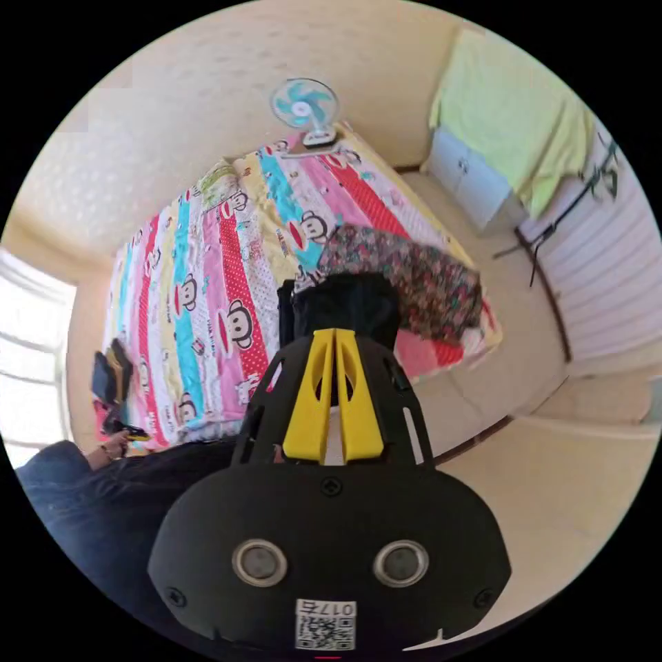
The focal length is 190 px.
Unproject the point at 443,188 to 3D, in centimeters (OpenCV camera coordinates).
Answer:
(103.6, -133.9, 126.4)

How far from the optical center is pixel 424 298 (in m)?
0.555

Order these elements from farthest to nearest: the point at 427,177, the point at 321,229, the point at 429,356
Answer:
1. the point at 427,177
2. the point at 321,229
3. the point at 429,356

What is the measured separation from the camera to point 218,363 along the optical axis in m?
0.655

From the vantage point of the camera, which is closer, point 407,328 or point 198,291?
point 407,328

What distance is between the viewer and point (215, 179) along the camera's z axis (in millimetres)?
796

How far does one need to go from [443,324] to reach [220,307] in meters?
0.808

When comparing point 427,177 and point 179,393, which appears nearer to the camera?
point 179,393

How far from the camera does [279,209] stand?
74.7 centimetres

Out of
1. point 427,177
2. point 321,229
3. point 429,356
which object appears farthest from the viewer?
point 427,177

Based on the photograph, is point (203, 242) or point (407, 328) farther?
point (203, 242)

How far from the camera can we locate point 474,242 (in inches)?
45.15

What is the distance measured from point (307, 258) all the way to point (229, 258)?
14.04 inches

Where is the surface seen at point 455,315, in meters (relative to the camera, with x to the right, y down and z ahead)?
(0.397, -0.066, 0.530)

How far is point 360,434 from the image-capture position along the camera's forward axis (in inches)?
2.50

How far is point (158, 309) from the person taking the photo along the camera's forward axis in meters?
0.751

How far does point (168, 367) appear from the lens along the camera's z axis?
0.675 metres

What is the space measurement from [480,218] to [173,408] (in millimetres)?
2194

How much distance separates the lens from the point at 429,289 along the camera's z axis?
553 mm

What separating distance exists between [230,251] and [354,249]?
54.2 cm

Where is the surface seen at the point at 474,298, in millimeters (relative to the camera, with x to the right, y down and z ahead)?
(466, -120, 512)

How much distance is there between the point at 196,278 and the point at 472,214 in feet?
6.214

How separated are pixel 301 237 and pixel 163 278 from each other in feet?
2.608
